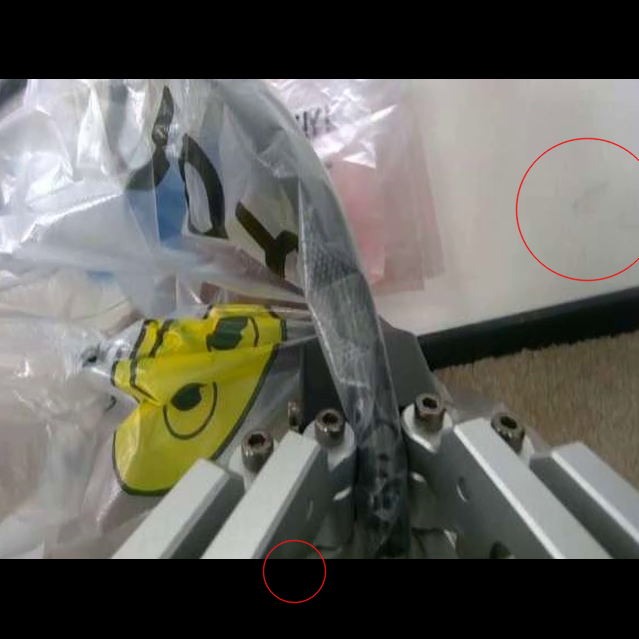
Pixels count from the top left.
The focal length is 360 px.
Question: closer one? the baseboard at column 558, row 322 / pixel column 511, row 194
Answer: Pixel column 511, row 194.

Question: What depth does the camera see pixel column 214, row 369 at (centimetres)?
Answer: Roughly 12.6 cm.

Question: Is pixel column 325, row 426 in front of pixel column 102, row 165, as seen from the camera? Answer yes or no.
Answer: Yes.

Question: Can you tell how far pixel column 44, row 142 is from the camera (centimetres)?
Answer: Roughly 11.5 cm.

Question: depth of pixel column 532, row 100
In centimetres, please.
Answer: Roughly 32.3 cm.

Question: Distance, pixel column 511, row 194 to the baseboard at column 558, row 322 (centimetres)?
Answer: Roughly 15.1 cm.

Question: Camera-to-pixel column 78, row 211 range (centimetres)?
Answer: Roughly 11.3 cm.

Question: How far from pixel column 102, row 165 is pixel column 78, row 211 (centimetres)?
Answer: Roughly 1.4 cm.

